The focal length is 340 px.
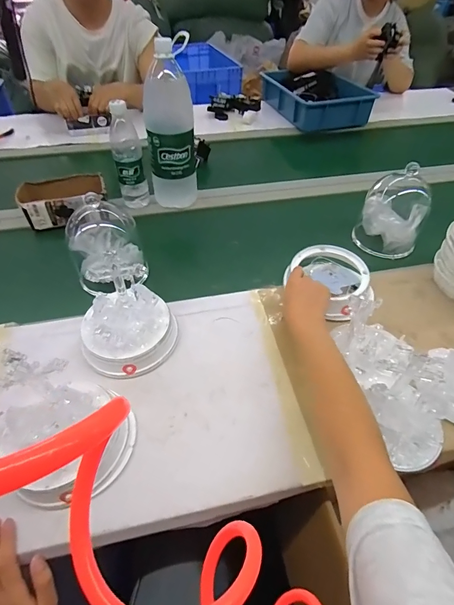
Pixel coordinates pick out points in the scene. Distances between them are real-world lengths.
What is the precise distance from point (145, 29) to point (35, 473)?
1.442 m

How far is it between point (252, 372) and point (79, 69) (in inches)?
48.69

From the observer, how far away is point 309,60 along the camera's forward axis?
122.8 centimetres

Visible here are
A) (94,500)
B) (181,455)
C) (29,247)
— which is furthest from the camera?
(29,247)

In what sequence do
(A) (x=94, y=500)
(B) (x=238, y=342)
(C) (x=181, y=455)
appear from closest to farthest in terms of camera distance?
(A) (x=94, y=500) < (C) (x=181, y=455) < (B) (x=238, y=342)

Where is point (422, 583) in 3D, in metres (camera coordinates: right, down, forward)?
(0.124, 0.177, 0.217)

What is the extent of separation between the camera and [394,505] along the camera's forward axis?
262 mm

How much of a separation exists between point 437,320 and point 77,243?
2.117 ft

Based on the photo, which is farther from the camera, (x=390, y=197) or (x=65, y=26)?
(x=65, y=26)

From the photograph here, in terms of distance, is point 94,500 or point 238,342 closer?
point 94,500

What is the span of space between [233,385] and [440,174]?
2.712 ft

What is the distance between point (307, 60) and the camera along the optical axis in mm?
1228

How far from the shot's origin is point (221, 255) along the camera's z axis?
2.726 feet

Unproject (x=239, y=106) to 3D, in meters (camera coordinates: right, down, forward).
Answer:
(0.044, -0.672, 1.179)

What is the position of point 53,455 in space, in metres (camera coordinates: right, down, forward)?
(-0.043, 0.038, 0.085)

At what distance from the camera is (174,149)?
2.338 feet

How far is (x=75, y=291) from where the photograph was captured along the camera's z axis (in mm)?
829

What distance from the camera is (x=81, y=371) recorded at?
0.506m

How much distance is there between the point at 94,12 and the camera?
3.524 ft

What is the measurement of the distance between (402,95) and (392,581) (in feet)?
5.300

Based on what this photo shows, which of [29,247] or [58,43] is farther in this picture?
[58,43]

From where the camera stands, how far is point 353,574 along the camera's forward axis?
0.830ft

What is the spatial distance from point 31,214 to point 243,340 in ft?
1.733
